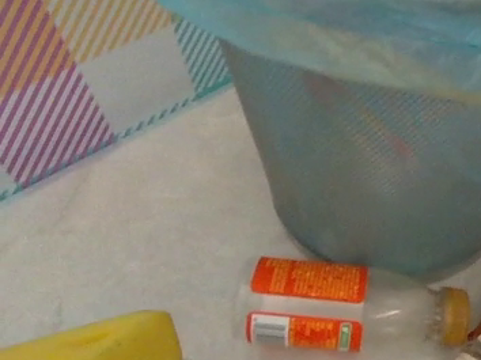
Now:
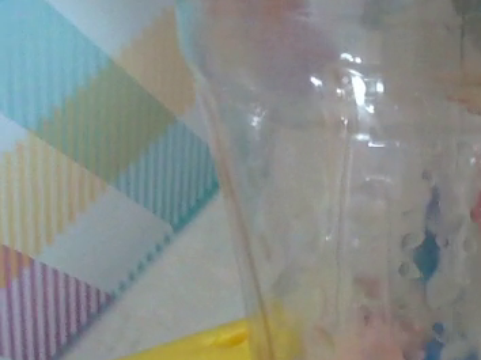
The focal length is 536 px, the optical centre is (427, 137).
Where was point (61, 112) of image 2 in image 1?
out of view
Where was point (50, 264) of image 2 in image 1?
out of view
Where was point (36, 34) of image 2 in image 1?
out of view
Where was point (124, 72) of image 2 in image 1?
out of view
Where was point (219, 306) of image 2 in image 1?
out of view
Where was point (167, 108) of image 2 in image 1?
out of view
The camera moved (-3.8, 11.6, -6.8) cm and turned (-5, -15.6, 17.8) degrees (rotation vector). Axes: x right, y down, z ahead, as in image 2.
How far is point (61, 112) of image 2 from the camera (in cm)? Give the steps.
Same point in image 1: out of view, so can't triangulate
Depth by eye ≈ 45.1 cm
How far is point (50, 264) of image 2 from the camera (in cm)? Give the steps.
Same point in image 1: out of view, so can't triangulate
Depth by eye ≈ 49.0 cm
